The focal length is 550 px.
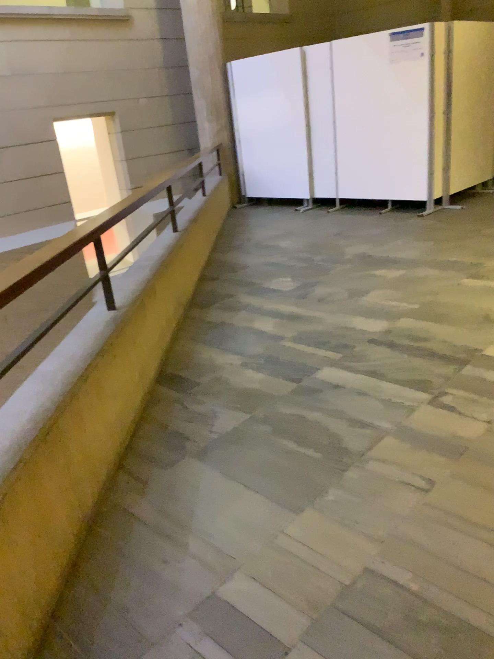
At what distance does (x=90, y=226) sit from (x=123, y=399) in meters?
0.79

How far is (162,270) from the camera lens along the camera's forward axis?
3.67 metres

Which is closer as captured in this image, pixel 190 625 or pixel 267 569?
pixel 190 625

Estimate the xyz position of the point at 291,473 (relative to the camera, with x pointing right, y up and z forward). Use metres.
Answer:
(0.18, -0.59, 2.15)

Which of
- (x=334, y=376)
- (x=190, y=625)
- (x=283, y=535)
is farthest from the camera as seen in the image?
(x=334, y=376)

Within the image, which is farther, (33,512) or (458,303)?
(458,303)

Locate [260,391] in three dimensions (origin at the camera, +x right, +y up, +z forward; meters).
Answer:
(0.07, -0.35, 2.81)

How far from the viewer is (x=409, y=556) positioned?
1.71 m

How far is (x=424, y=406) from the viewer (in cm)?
249

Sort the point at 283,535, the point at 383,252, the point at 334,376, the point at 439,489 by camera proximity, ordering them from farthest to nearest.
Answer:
1. the point at 383,252
2. the point at 334,376
3. the point at 439,489
4. the point at 283,535

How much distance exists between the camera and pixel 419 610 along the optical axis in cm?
154

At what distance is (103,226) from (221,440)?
1141 mm

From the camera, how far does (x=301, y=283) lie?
437cm

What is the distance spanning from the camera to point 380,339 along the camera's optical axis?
10.5ft

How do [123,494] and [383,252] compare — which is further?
[383,252]

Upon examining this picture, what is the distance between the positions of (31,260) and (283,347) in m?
1.70

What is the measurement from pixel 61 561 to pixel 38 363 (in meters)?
0.75

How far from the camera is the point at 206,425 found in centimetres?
256

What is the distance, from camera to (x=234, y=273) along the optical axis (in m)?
4.78

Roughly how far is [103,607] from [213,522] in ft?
1.49

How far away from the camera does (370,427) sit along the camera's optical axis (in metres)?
2.39

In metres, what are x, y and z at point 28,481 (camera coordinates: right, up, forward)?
(-0.64, -0.46, 1.60)

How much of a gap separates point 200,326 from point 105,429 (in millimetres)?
1566
